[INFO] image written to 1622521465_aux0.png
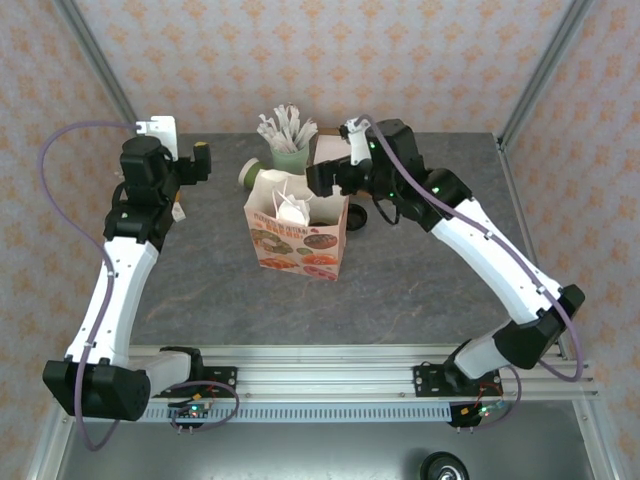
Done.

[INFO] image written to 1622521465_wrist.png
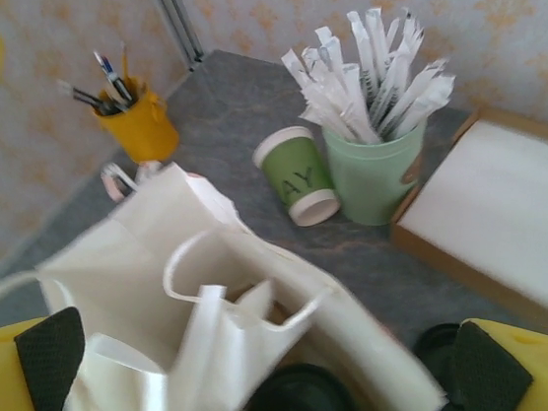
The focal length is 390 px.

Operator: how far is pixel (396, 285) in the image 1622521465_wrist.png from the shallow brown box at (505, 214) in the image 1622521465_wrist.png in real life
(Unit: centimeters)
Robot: About 14.0 cm.
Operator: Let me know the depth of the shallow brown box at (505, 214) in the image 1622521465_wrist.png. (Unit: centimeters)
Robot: About 42.4 cm.
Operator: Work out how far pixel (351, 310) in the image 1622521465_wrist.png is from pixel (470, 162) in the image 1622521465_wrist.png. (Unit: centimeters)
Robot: About 33.7 cm.
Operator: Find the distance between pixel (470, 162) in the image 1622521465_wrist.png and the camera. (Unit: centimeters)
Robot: About 46.9 cm.
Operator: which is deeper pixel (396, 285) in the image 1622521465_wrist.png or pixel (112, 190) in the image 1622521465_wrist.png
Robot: Pixel (112, 190) in the image 1622521465_wrist.png.
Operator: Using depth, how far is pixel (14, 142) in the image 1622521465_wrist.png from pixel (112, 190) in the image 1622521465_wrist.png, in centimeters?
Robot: About 18.9 cm.
